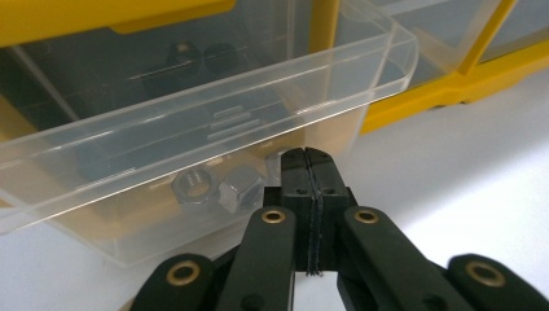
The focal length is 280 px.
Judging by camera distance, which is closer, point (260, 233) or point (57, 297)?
point (260, 233)

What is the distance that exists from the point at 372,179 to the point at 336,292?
0.072 metres

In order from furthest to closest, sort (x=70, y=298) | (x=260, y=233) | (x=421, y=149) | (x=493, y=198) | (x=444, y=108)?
(x=444, y=108)
(x=421, y=149)
(x=493, y=198)
(x=70, y=298)
(x=260, y=233)

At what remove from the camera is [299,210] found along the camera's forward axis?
76 mm

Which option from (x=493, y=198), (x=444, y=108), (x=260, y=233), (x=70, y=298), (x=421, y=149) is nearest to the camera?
(x=260, y=233)

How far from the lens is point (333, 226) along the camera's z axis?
7.5 centimetres

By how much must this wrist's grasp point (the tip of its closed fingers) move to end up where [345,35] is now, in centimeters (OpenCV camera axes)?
(1.8, -5.5, 0.1)

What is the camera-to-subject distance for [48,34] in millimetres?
74

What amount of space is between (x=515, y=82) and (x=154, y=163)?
0.913 feet

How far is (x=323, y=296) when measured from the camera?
13.0cm

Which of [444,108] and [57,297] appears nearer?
[57,297]

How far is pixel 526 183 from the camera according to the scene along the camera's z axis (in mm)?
171

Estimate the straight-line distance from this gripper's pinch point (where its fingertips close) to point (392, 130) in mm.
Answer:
115

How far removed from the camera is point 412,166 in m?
0.179

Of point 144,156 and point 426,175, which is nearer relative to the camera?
point 144,156

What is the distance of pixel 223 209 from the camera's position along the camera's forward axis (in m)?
0.118

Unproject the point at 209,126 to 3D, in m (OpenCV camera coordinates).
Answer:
(-0.016, -0.007, 0.068)

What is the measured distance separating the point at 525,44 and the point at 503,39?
0.035 meters

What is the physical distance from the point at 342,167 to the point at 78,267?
6.17 inches

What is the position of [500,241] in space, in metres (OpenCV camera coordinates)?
(0.122, 0.047, 0.149)

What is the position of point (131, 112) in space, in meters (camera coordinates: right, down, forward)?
(-0.030, -0.009, 0.058)

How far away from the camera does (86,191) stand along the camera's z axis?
0.064m

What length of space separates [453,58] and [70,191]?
0.711 ft

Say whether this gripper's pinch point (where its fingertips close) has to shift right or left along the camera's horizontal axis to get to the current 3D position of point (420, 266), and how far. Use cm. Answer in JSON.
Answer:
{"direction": "right", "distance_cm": 1.7}

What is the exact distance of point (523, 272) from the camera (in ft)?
0.458

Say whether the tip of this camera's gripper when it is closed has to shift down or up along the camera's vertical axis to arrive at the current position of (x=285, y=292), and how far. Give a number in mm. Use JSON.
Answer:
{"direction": "down", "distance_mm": 18}

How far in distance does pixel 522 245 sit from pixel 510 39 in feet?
0.472
